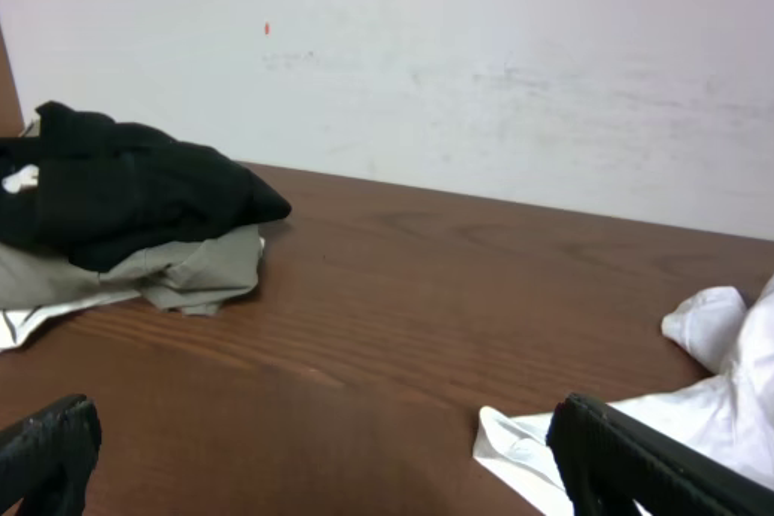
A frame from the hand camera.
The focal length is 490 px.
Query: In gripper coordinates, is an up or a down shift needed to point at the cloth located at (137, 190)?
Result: down
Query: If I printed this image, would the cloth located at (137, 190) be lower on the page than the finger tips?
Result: no
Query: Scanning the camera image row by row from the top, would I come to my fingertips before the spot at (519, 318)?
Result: no
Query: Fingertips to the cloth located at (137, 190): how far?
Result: 29.0 centimetres
